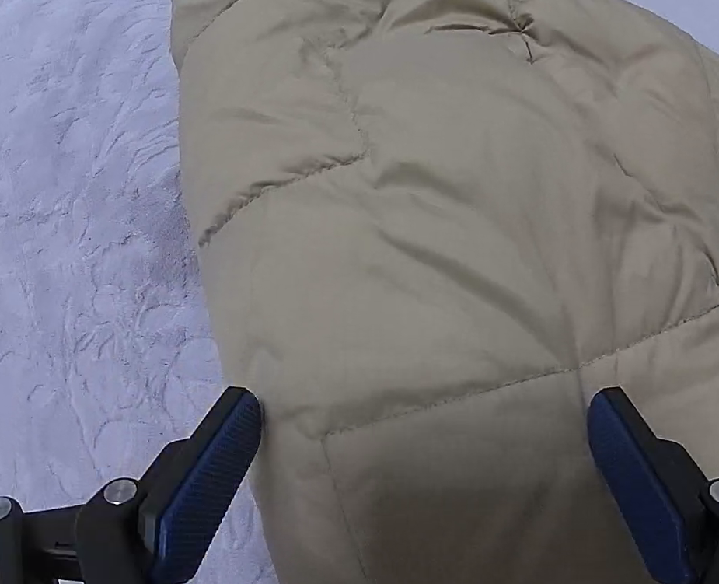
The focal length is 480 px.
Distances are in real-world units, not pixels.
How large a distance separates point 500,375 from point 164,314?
0.601 ft

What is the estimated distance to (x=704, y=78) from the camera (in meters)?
0.125

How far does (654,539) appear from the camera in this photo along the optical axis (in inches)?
2.48

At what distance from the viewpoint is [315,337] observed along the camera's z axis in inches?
4.61

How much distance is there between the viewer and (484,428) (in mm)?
104

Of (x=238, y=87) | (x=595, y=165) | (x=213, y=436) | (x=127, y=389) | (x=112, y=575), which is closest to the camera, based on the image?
(x=112, y=575)

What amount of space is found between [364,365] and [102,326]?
0.603 feet

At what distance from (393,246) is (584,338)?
0.174 ft

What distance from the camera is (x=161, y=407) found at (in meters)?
0.218

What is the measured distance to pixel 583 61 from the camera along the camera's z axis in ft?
0.442

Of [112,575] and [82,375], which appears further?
[82,375]

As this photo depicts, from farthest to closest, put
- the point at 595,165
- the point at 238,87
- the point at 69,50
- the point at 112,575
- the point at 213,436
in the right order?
the point at 69,50, the point at 238,87, the point at 595,165, the point at 213,436, the point at 112,575

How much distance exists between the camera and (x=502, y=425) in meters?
0.104

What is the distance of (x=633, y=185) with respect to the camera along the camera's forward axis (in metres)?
0.117

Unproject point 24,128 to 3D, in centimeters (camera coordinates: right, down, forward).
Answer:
(-24.3, -10.8, 26.5)

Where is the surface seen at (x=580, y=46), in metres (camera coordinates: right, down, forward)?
(0.074, -0.084, 0.136)

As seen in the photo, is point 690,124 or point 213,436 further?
point 690,124

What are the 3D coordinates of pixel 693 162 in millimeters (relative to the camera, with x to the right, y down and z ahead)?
(103, -39, 118)

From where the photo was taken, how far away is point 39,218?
9.80 inches

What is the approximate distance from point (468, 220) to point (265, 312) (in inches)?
2.27

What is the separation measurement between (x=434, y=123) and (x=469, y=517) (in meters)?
0.103

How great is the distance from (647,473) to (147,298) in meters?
0.233

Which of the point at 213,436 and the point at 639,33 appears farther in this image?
the point at 639,33
